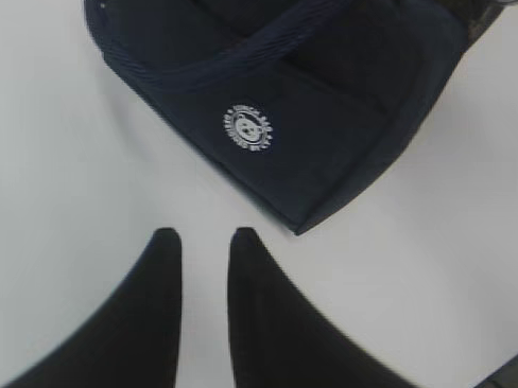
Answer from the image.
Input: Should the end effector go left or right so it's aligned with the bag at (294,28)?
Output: right
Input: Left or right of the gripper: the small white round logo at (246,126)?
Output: right
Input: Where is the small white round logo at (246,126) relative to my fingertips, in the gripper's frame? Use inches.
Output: right 1.0 in; down 1.5 in; forward 7.4 in
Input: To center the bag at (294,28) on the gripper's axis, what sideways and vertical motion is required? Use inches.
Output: right 1.7 in; up 1.1 in
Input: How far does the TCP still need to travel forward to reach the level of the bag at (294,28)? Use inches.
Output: approx. 5.7 in
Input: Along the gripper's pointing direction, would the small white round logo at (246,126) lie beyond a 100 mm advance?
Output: yes
